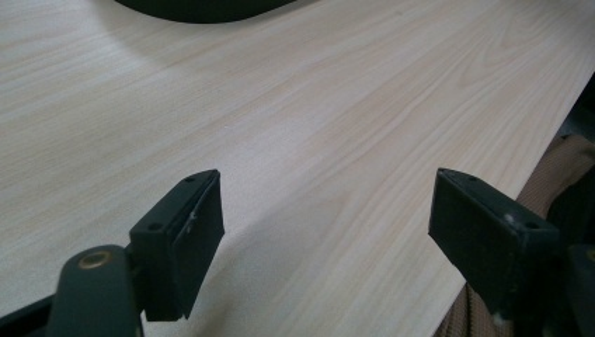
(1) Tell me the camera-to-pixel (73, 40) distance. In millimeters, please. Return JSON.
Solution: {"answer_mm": 166}
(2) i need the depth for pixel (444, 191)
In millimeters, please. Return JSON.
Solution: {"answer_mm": 91}
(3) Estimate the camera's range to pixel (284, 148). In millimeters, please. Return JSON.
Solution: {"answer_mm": 162}
